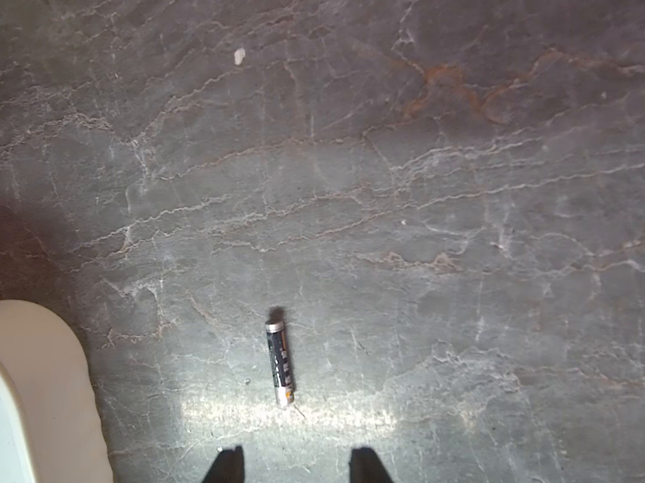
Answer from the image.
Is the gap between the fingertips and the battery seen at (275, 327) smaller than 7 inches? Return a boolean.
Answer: true
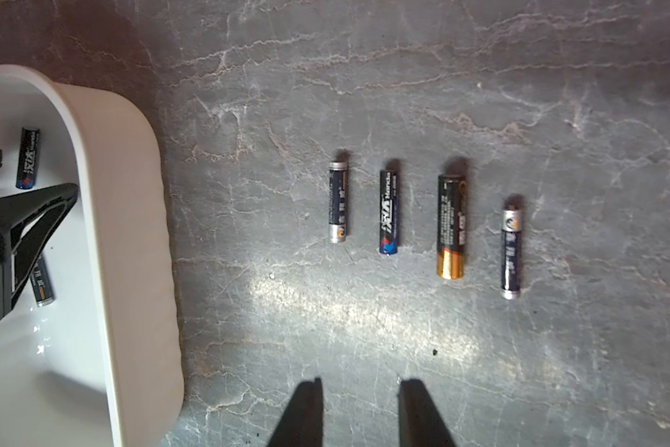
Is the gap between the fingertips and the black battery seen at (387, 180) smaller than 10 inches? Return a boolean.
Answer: true
